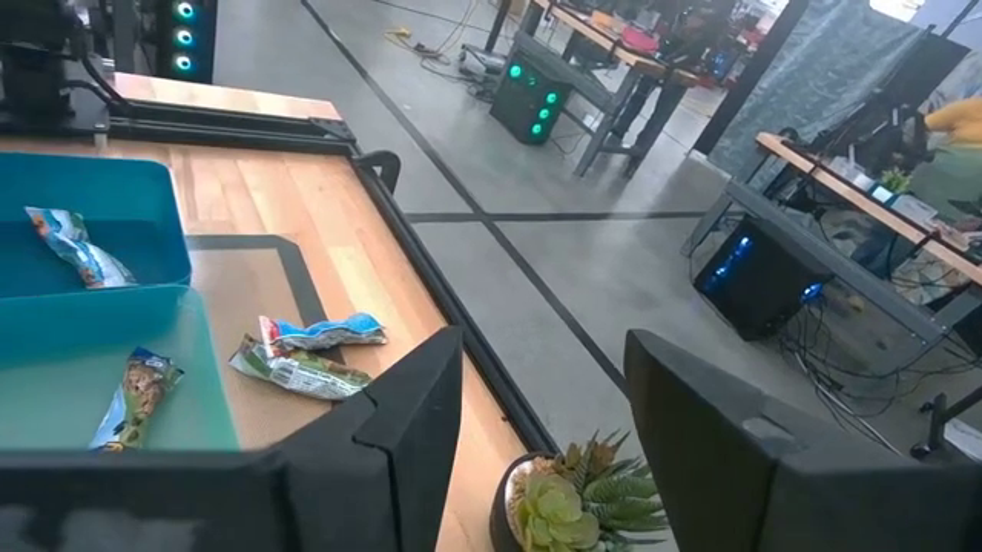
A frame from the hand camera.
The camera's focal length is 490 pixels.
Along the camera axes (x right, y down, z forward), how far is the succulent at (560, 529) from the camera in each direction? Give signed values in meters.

(0.049, 0.185, 0.348)

